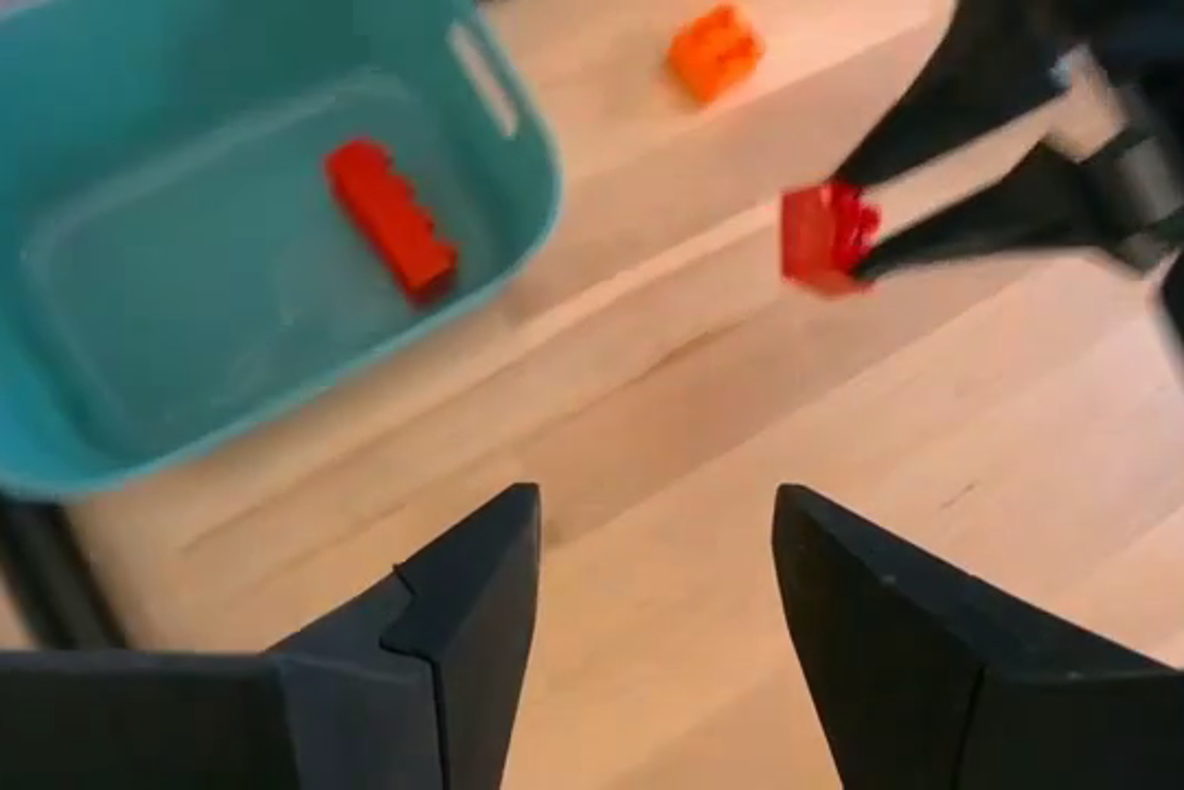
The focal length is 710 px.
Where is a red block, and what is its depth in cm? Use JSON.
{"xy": [373, 194], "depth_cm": 29.2}
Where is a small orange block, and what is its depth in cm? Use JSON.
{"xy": [715, 53], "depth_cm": 33.4}
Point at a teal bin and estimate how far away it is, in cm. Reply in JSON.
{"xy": [139, 292], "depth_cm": 29.5}
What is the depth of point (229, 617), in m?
0.282
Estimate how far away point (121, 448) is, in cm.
28.0
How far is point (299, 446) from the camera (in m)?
0.296
